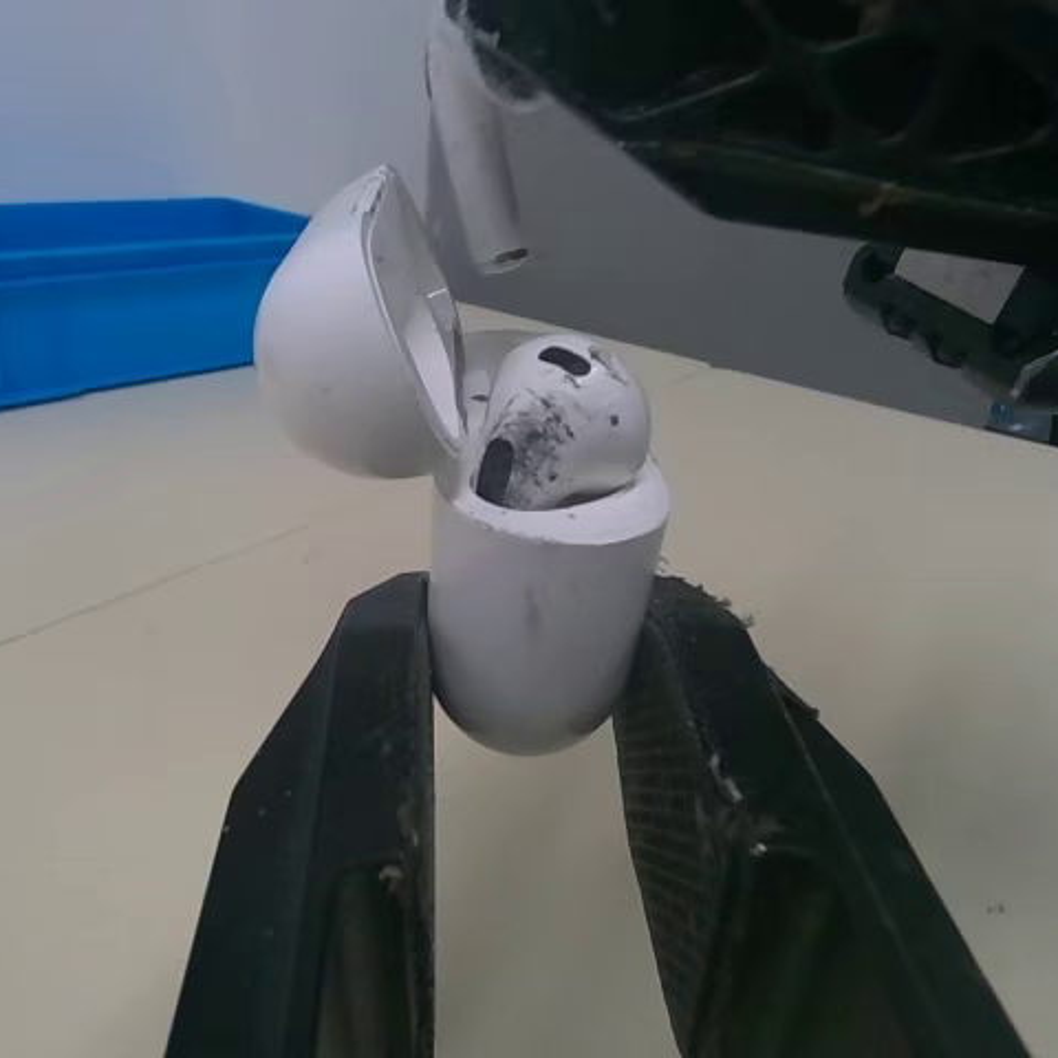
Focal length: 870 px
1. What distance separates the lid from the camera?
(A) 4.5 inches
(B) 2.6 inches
(B) 2.6 inches
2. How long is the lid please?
1.0 inches.
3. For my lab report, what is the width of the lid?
0.7 inches.
